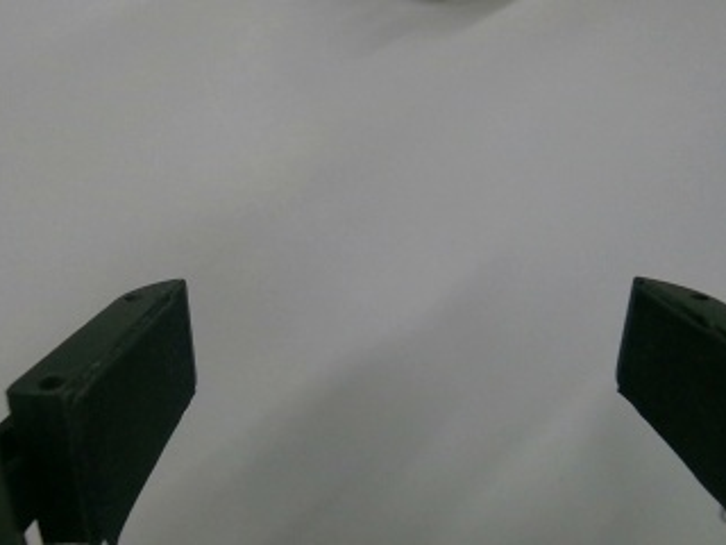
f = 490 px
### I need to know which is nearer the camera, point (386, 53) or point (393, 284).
point (393, 284)

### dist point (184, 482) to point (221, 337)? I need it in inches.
1.7

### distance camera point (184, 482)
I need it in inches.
5.2

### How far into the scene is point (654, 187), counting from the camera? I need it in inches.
7.0

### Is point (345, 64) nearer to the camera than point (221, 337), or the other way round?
point (221, 337)

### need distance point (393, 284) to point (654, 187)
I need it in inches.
4.0

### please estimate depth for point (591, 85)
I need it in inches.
8.1

